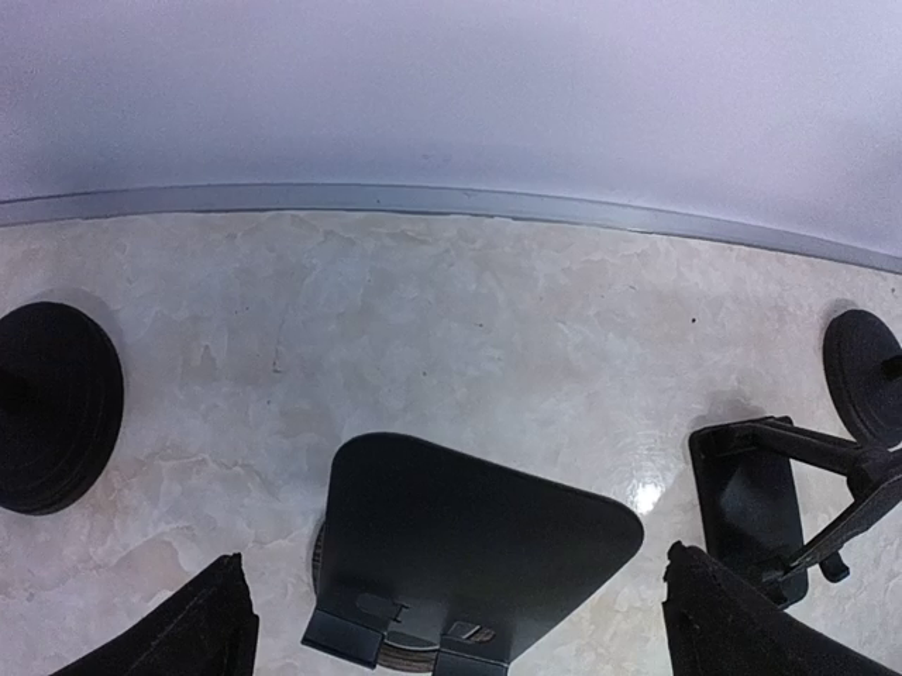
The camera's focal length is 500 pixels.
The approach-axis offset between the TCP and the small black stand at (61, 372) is 10.4 cm.
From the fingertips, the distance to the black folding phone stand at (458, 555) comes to 1.0 cm.
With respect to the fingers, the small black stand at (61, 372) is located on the left.
